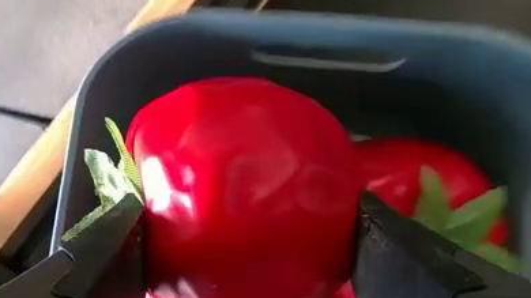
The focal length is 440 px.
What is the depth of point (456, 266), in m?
0.07
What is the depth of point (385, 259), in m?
0.08
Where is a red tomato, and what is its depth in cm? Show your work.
Position in the image: (240, 149)
Endpoints: (146, 221), (357, 199)
Size in the image = √((357 − 146)² + (221 − 199)²) = 212 px
True size ≈ 4.5 cm
Depth = focal length × true size ÷ size in the image = 440 × 4.5 ÷ 212 = 9.3 cm
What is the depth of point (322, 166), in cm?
9.2
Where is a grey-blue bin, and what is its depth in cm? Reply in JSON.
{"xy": [462, 86], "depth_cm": 12.9}
